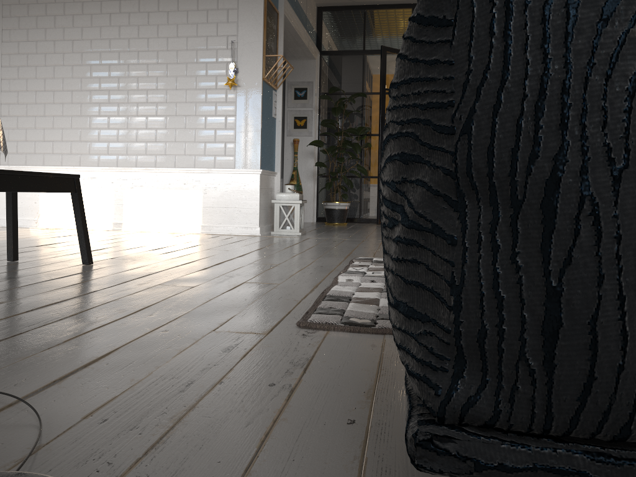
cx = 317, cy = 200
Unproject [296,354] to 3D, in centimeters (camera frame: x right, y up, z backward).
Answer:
(-5, -37, -131)

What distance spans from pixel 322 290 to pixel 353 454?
138 centimetres

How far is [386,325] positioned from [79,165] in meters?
4.45

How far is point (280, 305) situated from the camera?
1.87 metres

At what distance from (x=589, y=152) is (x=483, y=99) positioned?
81mm

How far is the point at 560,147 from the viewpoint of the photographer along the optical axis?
14.6 inches

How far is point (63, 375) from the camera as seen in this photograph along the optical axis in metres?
1.13

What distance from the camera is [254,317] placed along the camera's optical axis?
5.56ft

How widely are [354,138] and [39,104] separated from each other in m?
3.93

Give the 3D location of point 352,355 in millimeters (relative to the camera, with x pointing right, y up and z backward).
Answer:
(83, -371, -1317)

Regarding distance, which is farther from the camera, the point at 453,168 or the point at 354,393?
the point at 354,393

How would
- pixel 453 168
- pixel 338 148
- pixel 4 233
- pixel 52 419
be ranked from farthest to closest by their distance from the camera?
pixel 338 148, pixel 4 233, pixel 52 419, pixel 453 168

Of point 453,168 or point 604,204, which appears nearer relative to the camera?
point 604,204

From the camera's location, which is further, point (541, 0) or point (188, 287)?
point (188, 287)

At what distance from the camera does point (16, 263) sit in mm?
2779

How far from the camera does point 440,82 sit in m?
0.43

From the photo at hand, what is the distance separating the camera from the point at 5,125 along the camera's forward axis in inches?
210

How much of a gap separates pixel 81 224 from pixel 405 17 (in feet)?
19.3

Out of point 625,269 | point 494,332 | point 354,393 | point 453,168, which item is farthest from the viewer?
point 354,393

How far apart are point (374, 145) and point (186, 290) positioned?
5.67 m

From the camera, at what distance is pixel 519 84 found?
39 cm

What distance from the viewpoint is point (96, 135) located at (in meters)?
5.17

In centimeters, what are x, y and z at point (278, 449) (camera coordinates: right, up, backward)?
(-6, -37, -83)
